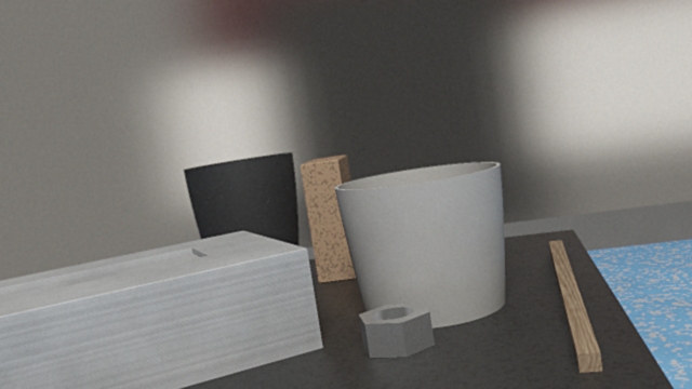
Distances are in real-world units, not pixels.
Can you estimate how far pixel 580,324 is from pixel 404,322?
~7.8 cm.
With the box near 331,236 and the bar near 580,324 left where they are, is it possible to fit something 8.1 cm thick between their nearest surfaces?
Yes.
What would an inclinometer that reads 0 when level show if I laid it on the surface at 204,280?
~90°.
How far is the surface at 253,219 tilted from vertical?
~6°.
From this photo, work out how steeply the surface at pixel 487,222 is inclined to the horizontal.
~85°.
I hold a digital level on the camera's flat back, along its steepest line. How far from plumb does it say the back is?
~6°.
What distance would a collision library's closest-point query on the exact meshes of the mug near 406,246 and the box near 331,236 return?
~3.8 cm.
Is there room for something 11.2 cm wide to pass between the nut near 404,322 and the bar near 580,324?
No.
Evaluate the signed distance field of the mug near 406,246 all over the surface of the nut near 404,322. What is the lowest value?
~0.9 cm.
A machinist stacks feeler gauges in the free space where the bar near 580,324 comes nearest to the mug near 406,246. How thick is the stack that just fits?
~2.9 cm.
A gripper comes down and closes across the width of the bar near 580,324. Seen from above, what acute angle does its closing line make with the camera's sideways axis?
~14°.
